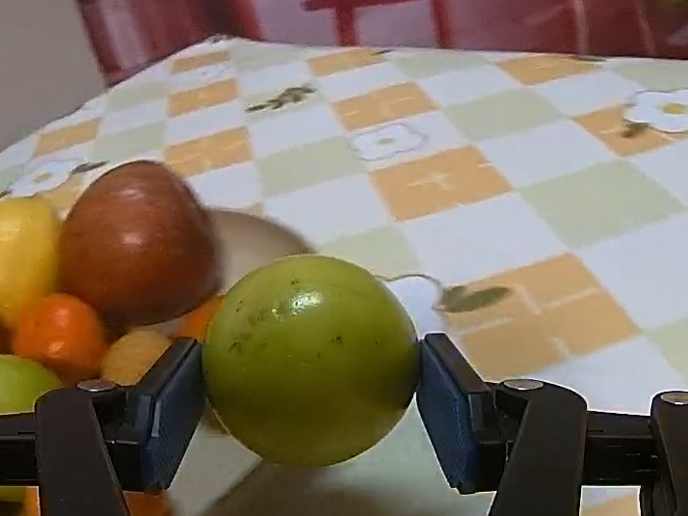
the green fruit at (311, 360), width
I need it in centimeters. 4.2 cm
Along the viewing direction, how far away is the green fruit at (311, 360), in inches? 5.1 in
